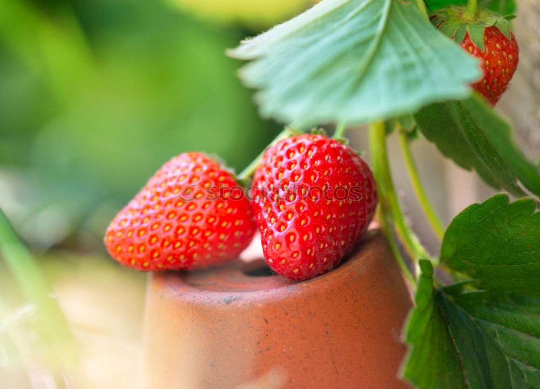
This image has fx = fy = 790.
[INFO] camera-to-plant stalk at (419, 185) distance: 23.1 cm
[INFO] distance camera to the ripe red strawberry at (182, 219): 20.2 cm
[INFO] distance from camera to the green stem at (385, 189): 21.4 cm
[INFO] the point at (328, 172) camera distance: 19.0 cm
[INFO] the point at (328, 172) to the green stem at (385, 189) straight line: 3.1 cm
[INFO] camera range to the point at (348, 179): 19.1 cm
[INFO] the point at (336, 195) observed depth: 18.9 cm
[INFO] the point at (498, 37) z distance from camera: 18.6 cm
